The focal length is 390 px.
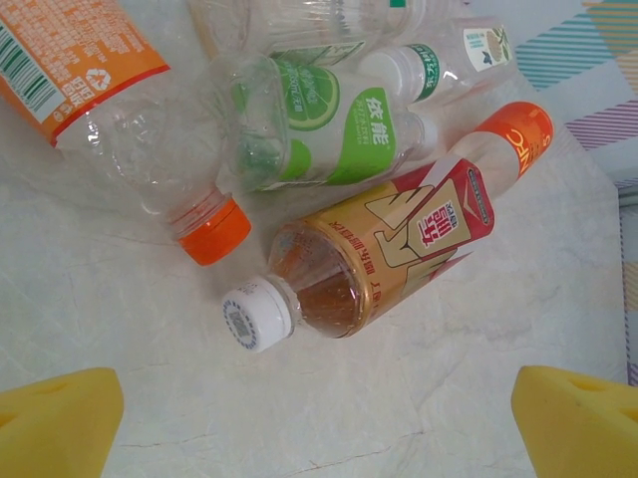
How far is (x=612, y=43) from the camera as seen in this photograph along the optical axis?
1.462 ft

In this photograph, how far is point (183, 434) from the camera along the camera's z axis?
180mm

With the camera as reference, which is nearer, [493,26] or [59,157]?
[59,157]

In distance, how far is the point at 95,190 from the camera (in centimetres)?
17.2

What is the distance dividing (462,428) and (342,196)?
212 mm

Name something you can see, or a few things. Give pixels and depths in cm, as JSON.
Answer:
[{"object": "table", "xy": [449, 388], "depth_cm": 30.7}, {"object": "white-capped amber bottle", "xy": [379, 249], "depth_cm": 18.5}]

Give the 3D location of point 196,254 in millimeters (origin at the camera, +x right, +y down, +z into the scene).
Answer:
(-49, 6, 165)

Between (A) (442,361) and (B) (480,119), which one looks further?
(B) (480,119)

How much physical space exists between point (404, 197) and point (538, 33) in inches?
15.28

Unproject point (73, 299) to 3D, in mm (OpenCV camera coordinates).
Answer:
(-100, 25, 161)

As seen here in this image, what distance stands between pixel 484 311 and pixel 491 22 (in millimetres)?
245

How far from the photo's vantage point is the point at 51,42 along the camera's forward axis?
0.118m

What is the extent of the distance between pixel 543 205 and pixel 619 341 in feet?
0.911

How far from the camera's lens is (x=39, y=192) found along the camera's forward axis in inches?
6.25

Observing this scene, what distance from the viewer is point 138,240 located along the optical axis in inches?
7.09

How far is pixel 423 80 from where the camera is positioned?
0.862 feet

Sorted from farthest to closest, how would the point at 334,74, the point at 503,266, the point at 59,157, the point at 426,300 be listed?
the point at 503,266
the point at 426,300
the point at 334,74
the point at 59,157

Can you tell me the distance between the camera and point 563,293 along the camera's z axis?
47.0cm
